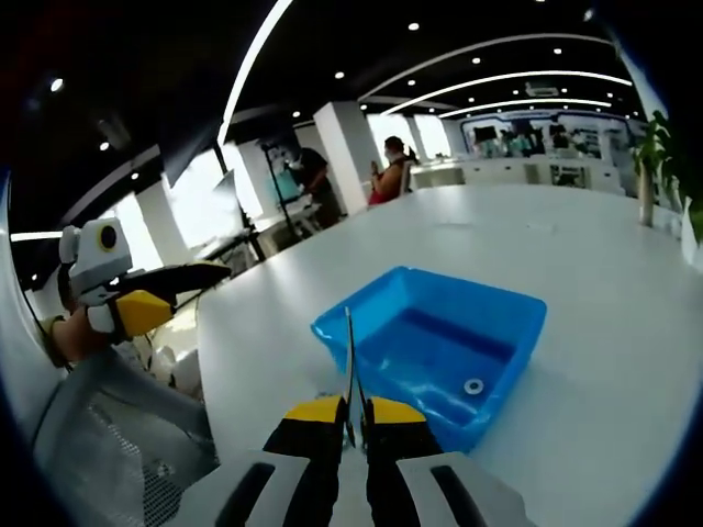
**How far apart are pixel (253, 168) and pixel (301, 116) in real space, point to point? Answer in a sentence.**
The Euclidean distance from pixel (253, 168) to pixel (301, 116) measures 54.4 in.

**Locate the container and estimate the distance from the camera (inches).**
(441, 334), 8.3 in

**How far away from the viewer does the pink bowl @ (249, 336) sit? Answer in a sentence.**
I can't find the pink bowl in this picture.

